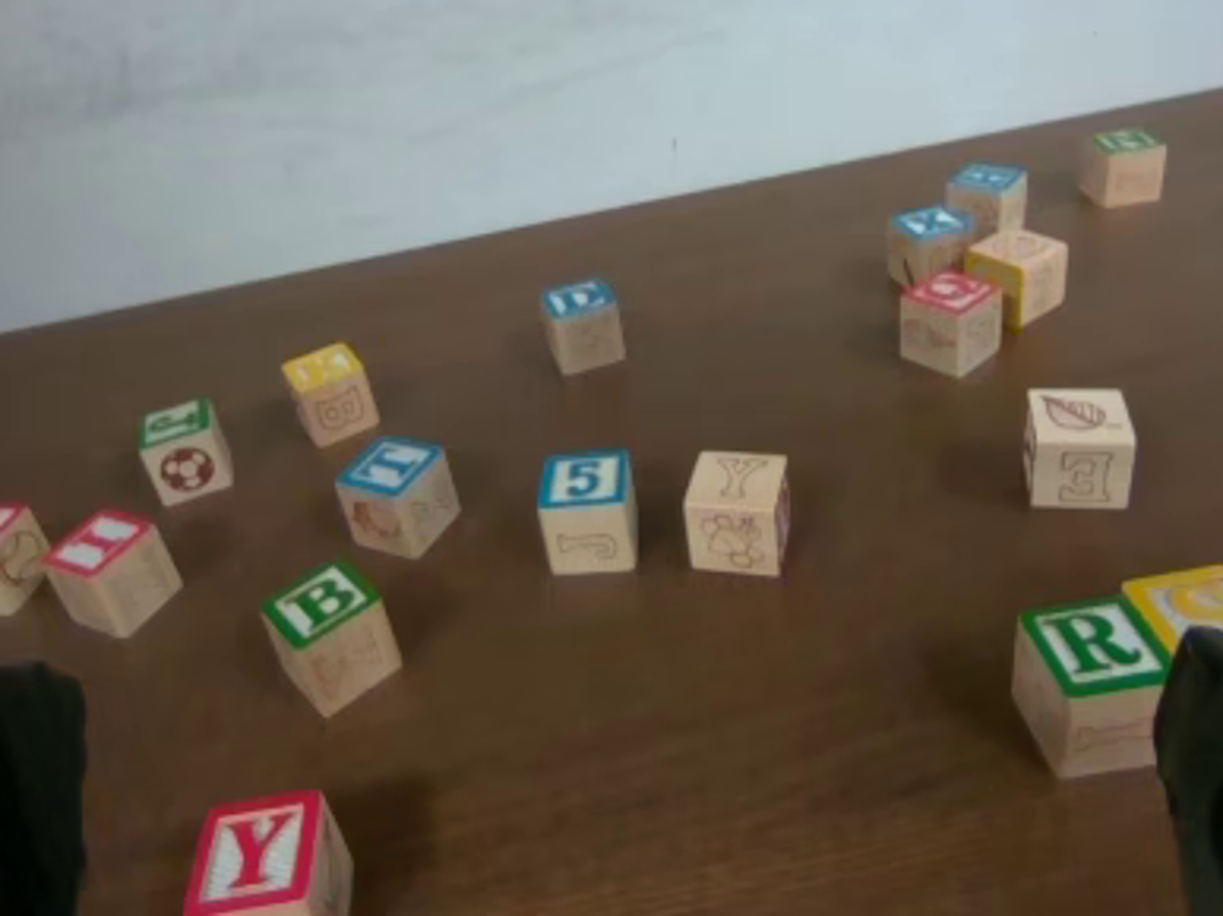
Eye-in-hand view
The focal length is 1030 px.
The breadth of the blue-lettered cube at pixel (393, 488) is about 43 mm.
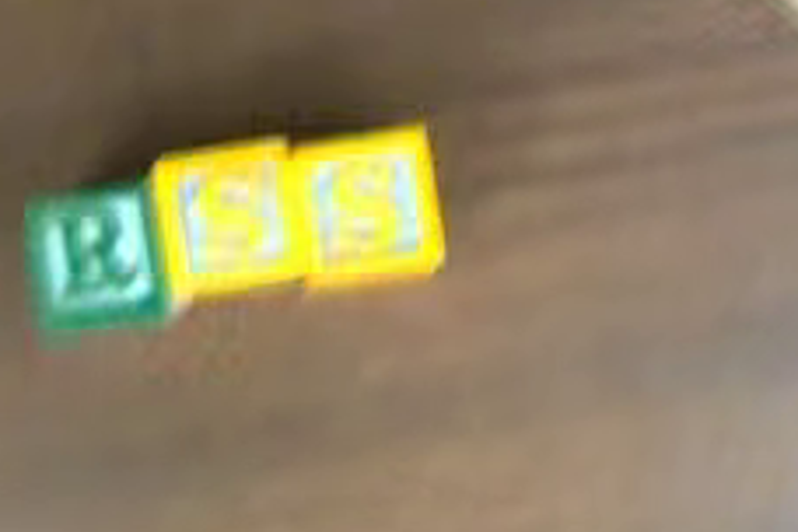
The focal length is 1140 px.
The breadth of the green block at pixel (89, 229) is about 30 mm.
